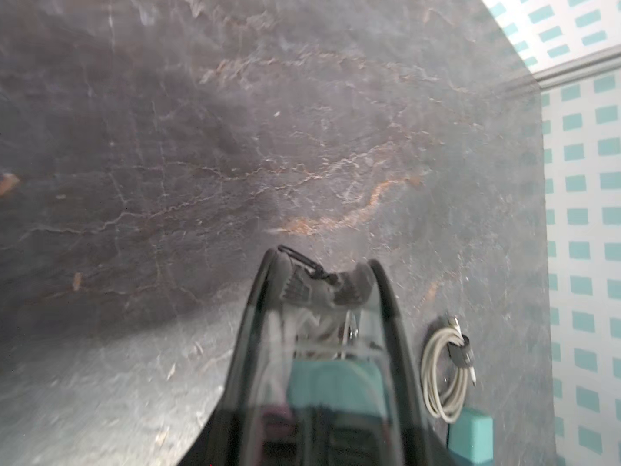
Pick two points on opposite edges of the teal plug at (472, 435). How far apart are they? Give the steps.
Actual span ≈ 4.3 cm
Edges: (448, 435), (493, 435)
Apparent span = 493 − 448 = 45 px
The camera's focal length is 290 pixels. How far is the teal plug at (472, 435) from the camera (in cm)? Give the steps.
Distance = focal length × actual span / apparent span = 290 × 4.3 / 45 = 27.7 cm
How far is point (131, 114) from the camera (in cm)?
12.7
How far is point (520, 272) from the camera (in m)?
0.44
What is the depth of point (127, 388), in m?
0.12
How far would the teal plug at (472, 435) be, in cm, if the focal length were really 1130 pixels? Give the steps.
Distance = focal length × actual span / apparent span = 1130 × 4.3 / 45 = 108.0 cm
